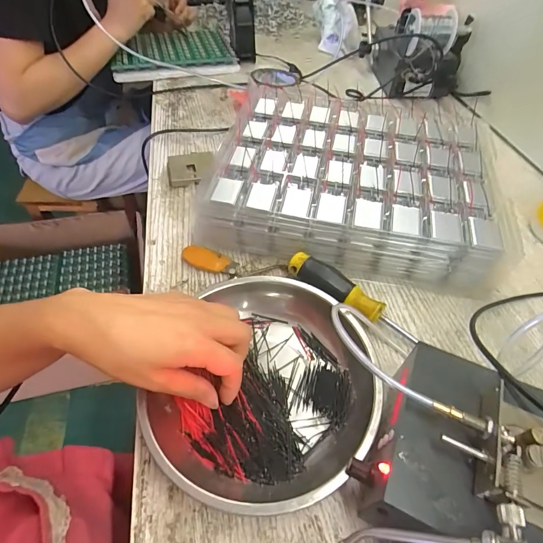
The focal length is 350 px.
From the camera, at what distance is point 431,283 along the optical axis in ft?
1.197

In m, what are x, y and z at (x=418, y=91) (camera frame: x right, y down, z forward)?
(0.264, -0.322, 0.623)

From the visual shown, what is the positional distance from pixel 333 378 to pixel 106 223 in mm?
838

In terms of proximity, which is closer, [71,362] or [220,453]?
[220,453]

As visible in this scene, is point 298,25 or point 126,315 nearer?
point 126,315

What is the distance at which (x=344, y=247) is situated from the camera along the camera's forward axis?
0.360 m

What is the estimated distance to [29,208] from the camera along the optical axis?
895 millimetres

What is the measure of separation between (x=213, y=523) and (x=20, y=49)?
70.0 centimetres

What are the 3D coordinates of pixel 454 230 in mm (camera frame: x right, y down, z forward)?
(178, -40, 339)

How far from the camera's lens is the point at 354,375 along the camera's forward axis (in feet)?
0.988

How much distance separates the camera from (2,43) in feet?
1.770

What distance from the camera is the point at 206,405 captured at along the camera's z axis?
279mm

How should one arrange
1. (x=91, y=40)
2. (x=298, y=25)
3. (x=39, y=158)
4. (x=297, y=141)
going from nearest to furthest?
(x=297, y=141) → (x=91, y=40) → (x=39, y=158) → (x=298, y=25)

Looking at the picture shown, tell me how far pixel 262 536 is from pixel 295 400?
9.5cm

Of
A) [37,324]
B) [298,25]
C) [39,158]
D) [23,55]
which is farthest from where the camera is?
[298,25]

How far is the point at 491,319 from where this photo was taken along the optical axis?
13.81 inches

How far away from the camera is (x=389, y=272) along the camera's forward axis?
0.371 m

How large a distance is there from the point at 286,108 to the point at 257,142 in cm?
8.3

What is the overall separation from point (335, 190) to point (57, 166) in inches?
26.08

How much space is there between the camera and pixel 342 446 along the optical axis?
266mm

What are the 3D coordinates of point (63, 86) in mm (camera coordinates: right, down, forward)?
(-349, -310, 583)

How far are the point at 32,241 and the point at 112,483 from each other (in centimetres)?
77.7

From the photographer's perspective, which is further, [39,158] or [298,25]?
[298,25]
